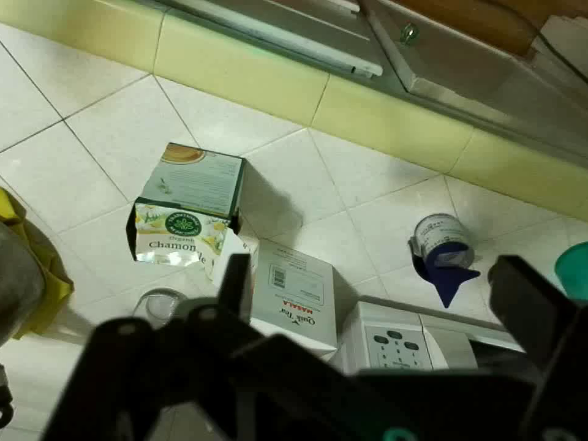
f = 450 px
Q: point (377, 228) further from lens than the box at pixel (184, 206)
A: yes
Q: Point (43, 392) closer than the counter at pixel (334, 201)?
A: no
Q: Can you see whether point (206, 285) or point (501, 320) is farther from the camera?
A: When point (206, 285) and point (501, 320) are compared by camera distance, the farther is point (206, 285).
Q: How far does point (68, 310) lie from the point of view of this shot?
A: As far as I can tell, point (68, 310) is 0.603 m from the camera.
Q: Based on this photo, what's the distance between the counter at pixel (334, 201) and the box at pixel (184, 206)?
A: The estimated distance from the box at pixel (184, 206) to the counter at pixel (334, 201) is 0.182 m.
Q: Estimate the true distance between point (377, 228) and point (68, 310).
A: In the real scene, point (377, 228) and point (68, 310) are separated by 0.425 m, point to point.
